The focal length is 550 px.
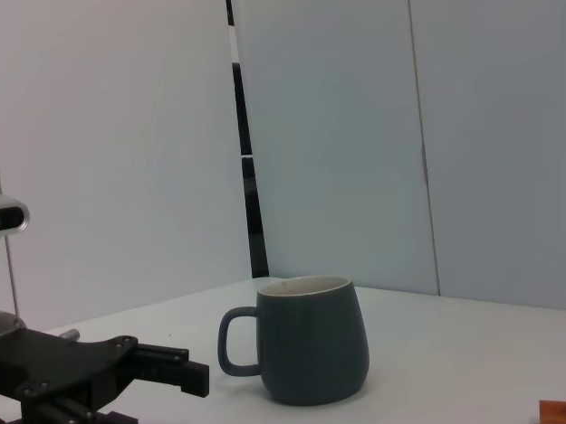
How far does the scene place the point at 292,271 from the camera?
38.25 inches

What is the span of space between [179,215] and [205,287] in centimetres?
13.5

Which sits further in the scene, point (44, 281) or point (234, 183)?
point (234, 183)

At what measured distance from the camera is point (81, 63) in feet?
2.70

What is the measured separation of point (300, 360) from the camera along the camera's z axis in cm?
42.3

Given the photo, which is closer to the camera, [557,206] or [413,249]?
[557,206]

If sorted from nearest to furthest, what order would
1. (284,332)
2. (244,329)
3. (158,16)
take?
(284,332) → (244,329) → (158,16)

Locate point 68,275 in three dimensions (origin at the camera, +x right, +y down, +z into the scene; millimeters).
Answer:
(-313, 93, 809)

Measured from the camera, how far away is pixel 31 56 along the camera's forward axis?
77.9cm

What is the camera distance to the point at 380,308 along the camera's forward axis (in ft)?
2.27

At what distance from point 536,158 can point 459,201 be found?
0.358ft

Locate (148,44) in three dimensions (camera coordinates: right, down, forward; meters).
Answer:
(-0.216, -0.270, 0.892)

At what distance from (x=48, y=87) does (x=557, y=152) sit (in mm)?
669

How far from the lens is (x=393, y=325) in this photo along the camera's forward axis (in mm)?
611

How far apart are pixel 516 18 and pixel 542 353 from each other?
0.35 meters

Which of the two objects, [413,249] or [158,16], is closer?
[413,249]

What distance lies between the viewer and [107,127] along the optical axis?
2.779 feet

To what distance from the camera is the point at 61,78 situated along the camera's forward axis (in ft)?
2.64

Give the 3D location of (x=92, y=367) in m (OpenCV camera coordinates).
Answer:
(-0.118, 0.096, 0.344)

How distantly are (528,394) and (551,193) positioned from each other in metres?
0.27

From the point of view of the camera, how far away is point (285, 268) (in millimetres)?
985

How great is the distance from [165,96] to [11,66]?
23.1cm

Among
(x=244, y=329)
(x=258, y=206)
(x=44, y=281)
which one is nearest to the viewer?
(x=244, y=329)
